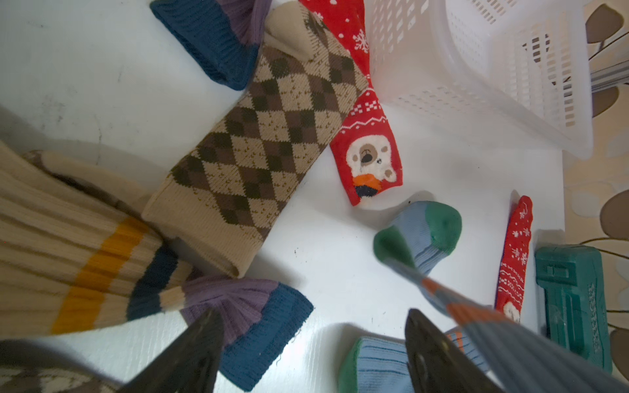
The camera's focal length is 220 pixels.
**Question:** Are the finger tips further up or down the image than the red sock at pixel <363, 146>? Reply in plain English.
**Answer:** In the image, the finger tips appear further down.

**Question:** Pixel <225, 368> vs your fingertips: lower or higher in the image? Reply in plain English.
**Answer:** In the image, pixel <225, 368> appears lower than the fingertips.

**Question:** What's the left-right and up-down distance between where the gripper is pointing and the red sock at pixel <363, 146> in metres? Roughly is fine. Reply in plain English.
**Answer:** Jog 0.05 m to the right and 0.03 m up.

